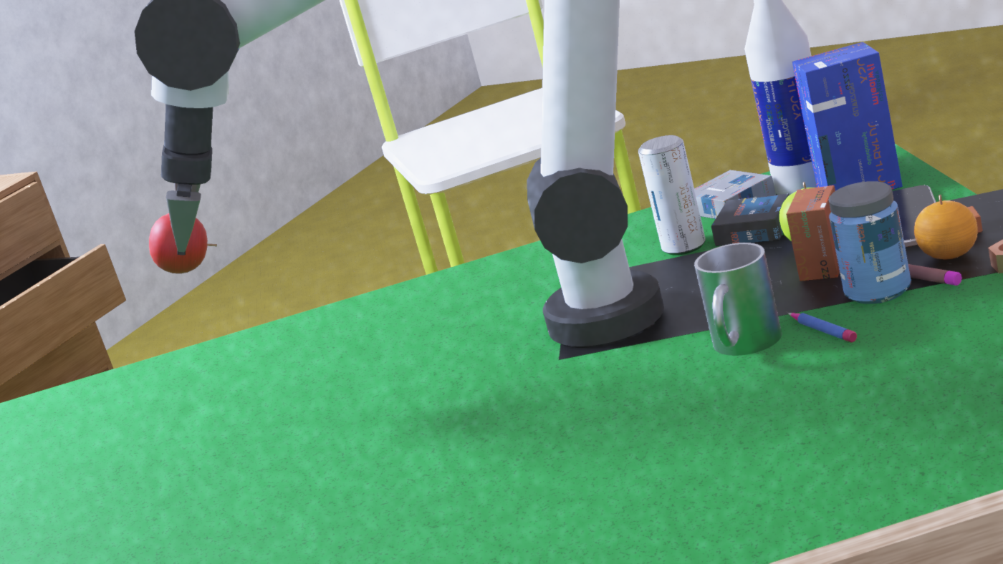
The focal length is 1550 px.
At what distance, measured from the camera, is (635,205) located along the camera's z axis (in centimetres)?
314.1

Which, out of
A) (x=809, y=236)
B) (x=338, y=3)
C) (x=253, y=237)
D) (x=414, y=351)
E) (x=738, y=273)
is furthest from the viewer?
(x=338, y=3)

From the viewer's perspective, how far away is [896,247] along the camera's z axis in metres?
1.550

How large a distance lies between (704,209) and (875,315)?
0.409 metres

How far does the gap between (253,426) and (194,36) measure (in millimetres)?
438

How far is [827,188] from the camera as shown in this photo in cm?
167.8

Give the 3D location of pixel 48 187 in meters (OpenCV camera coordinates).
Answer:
(-1.124, -0.235, 3.852)

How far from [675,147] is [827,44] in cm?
326.2

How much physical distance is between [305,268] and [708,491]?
2968 millimetres

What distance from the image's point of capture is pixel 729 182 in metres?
1.938

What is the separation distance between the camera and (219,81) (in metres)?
1.560

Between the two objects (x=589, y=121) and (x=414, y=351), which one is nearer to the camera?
(x=589, y=121)

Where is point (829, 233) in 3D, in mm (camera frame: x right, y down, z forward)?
(345, -51, 1636)

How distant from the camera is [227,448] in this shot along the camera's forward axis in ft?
5.437

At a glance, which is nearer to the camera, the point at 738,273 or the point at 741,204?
the point at 738,273

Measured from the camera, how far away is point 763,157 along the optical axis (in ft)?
13.319

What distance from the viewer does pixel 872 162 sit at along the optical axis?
183.3cm
